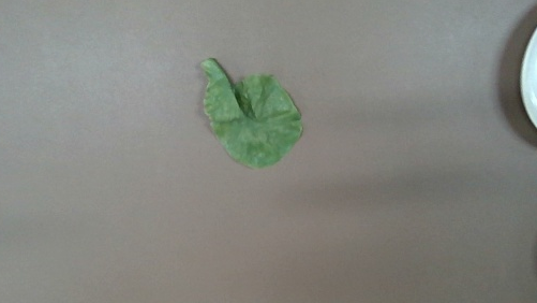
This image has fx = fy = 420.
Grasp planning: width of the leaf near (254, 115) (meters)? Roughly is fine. 0.10 m
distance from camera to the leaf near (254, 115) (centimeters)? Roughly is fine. 51 cm
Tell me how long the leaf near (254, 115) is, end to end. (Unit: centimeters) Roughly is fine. 14 cm
